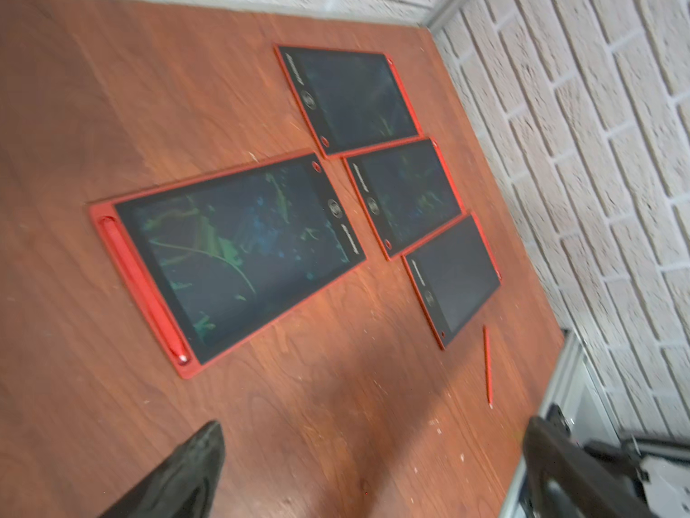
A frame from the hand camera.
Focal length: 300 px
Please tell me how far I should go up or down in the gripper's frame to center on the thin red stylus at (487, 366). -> 277 mm down
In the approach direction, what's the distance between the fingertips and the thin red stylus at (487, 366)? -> 291 mm
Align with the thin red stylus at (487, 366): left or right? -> right
